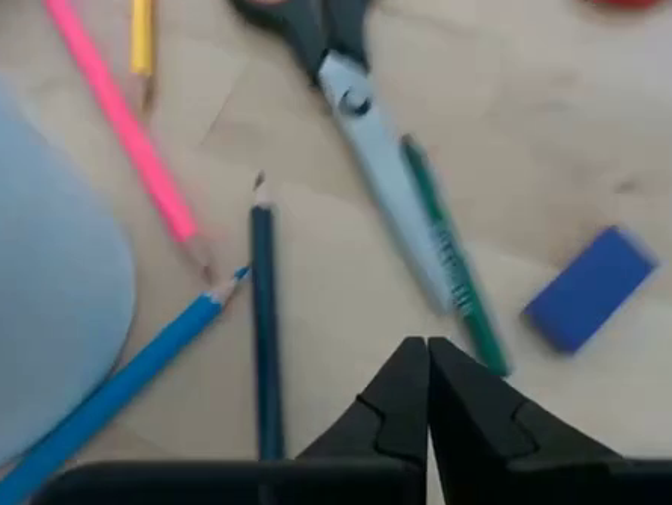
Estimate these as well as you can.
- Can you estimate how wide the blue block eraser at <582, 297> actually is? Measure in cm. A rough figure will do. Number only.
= 2
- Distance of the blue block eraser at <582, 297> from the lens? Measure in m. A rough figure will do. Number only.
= 0.15
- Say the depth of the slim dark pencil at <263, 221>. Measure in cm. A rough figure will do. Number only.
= 16
